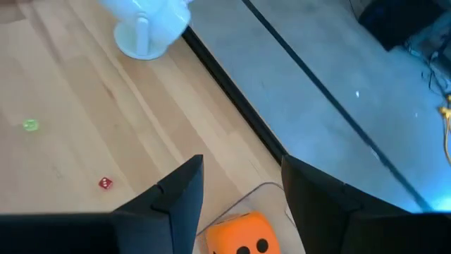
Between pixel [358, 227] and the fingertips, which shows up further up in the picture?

the fingertips

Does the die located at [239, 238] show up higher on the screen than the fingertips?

no

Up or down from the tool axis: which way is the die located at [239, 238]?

down

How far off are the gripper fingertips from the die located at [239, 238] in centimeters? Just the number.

23

